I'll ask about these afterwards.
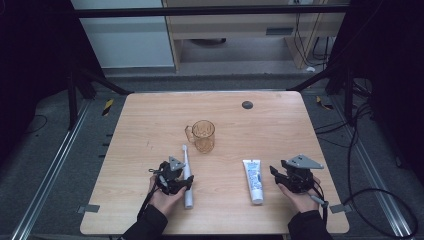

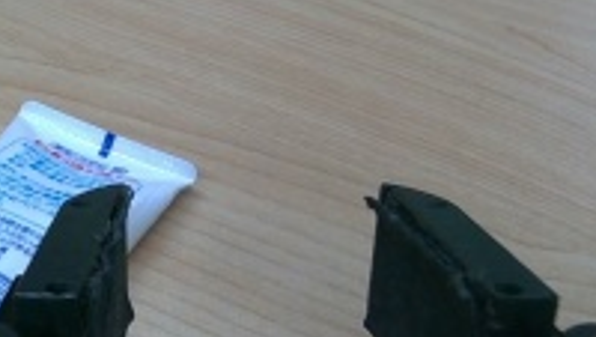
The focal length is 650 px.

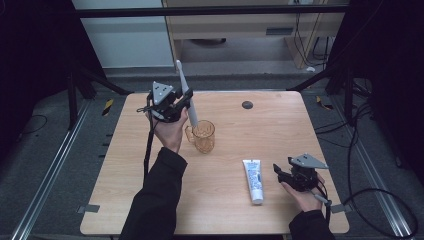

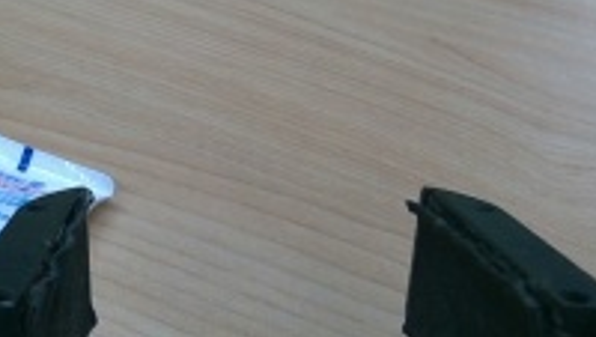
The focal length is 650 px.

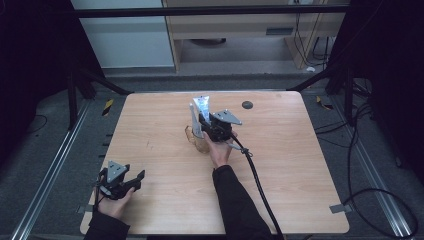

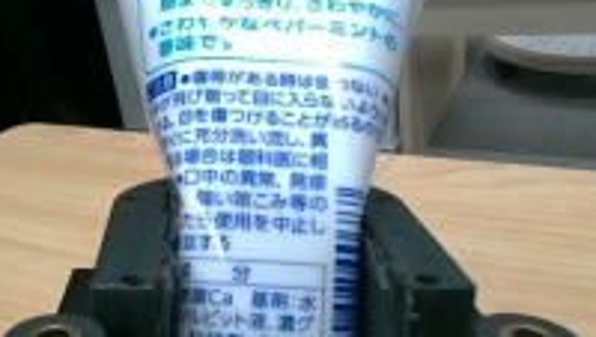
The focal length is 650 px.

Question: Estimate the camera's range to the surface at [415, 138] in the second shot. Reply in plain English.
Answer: The depth is 8.6 in.

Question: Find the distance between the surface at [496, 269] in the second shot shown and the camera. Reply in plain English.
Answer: Maybe 3.1 in.

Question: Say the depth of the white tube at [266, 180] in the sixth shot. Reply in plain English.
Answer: 3.4 in from the camera.

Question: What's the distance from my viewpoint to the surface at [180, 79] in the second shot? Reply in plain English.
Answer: Somewhere near 8.8 in.

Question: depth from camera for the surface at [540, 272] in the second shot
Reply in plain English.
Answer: 7.5 in, roughly.

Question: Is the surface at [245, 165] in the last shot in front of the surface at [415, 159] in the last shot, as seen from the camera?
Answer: Yes.

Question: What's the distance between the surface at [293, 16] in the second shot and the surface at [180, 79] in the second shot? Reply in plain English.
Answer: I get 2.2 in.

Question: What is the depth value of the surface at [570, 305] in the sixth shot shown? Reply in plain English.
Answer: Roughly 10.4 in from the viewpoint.

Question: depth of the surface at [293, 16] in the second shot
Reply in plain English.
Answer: Depth: 9.9 in.

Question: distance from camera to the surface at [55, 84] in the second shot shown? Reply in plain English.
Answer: I'd say 8.4 in.

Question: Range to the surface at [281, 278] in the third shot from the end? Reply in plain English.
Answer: About 7.1 in.

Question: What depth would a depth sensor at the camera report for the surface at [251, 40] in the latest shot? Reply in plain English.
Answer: Roughly 3.5 in from the viewpoint.

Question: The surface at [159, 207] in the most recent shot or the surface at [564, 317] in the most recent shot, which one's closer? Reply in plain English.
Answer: the surface at [159, 207] in the most recent shot

